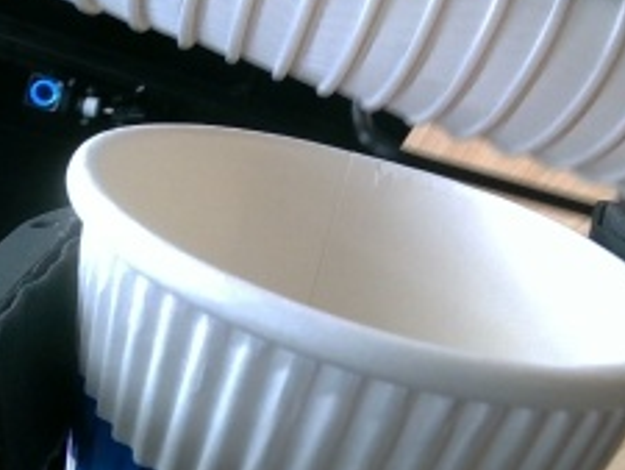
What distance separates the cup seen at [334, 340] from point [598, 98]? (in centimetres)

14.9

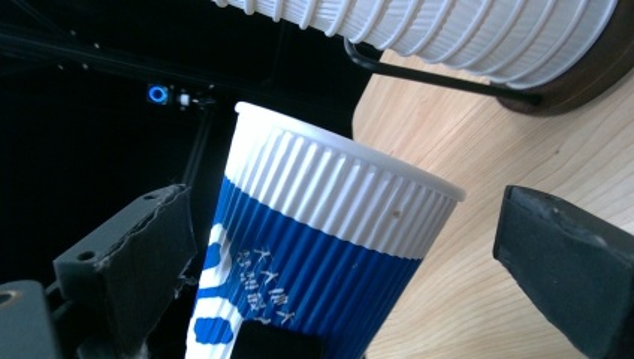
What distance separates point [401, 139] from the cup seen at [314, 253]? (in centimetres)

35.3

